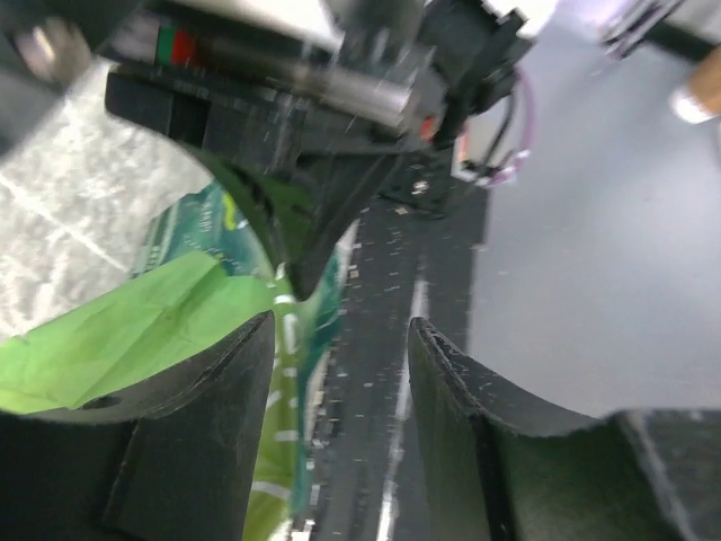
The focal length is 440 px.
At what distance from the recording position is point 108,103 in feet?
0.323

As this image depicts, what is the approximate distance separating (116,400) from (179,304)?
0.396 feet

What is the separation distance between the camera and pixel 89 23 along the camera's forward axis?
0.056 meters

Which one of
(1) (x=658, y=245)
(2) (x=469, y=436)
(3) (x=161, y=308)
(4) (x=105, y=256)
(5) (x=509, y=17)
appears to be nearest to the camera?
(2) (x=469, y=436)

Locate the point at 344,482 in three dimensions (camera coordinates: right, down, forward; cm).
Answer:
(-1.1, 15.2, 31.9)

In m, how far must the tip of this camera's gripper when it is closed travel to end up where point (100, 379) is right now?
0.096

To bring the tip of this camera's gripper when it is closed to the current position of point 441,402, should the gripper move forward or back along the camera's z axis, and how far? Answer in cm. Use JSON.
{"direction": "back", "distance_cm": 6.6}

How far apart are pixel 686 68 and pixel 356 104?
777 mm

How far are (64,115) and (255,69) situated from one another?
0.356m

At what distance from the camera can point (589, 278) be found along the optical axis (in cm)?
44.6

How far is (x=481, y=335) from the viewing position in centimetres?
38.9

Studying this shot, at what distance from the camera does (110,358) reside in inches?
6.73

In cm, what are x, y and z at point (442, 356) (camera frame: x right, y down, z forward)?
(2.0, 2.0, 10.6)

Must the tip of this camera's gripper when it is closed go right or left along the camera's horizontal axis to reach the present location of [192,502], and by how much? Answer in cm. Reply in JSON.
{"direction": "left", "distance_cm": 2.2}

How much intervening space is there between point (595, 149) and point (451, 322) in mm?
308

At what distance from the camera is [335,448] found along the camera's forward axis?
0.326 m

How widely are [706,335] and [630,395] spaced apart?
0.452 feet

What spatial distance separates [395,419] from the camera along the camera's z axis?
0.343m

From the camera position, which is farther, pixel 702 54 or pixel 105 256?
pixel 702 54

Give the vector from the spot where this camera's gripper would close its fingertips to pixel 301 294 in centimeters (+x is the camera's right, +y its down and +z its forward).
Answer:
(-1.8, -0.9, 3.8)

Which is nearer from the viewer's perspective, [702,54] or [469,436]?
[469,436]

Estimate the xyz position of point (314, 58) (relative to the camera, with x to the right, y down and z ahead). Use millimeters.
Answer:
(-9, -43, 87)

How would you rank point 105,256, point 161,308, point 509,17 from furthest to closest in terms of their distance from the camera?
point 105,256
point 509,17
point 161,308

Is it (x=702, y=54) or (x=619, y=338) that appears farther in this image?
(x=702, y=54)

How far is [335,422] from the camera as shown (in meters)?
0.332

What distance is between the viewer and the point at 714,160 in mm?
582

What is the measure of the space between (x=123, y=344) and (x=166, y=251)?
0.233 ft
